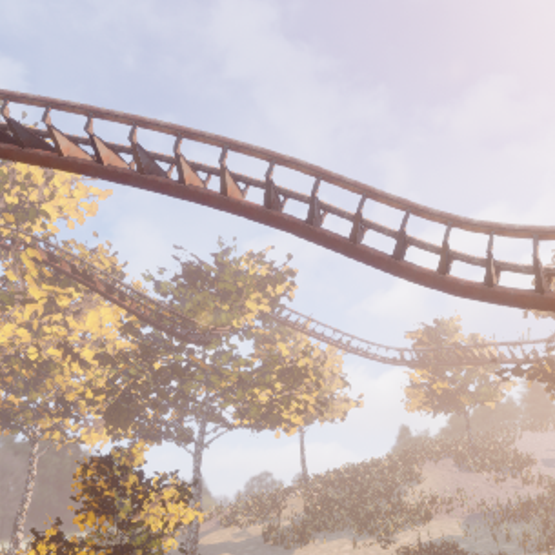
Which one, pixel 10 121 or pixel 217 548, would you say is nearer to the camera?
pixel 10 121

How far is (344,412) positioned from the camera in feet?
172

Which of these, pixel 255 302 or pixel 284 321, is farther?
pixel 284 321

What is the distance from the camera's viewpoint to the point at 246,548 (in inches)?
1596

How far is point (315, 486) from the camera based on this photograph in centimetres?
4926

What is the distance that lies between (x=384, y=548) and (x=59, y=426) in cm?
3035

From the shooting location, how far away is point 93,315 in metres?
47.7

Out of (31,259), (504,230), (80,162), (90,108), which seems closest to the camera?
(504,230)

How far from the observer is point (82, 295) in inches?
1940

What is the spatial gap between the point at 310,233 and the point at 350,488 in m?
41.4

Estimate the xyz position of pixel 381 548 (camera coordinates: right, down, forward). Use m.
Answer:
(6.17, 15.54, 35.65)

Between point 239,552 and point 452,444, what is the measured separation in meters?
25.4

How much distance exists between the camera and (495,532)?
1364 inches

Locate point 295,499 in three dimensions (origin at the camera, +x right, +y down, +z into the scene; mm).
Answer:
(1687, 17977, 50528)

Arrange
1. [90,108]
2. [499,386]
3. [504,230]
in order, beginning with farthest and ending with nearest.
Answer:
[499,386], [90,108], [504,230]

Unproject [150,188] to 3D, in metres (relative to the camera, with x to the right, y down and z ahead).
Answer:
(-2.56, -1.87, 11.90)

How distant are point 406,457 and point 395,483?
5404 millimetres

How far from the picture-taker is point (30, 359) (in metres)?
42.3

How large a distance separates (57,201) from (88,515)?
3274 cm

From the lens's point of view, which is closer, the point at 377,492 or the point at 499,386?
the point at 377,492

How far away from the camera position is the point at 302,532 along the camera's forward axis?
40.4 m

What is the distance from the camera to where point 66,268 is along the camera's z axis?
3720 cm

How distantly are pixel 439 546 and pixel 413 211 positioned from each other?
1125 inches
